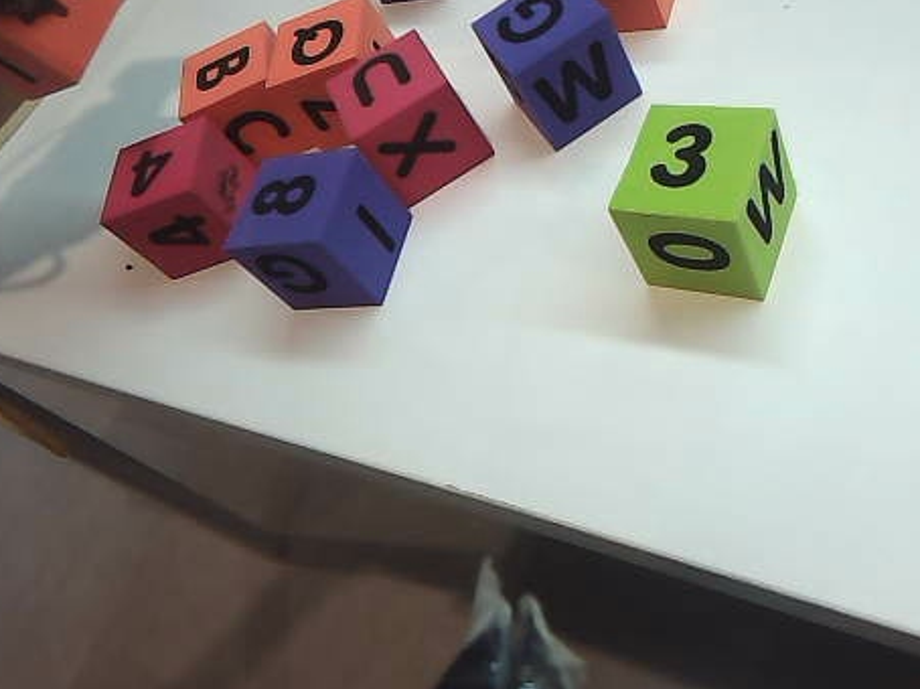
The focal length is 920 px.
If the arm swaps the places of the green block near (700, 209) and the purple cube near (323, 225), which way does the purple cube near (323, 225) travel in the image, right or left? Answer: Right
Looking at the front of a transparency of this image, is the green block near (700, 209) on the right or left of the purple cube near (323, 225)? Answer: Right
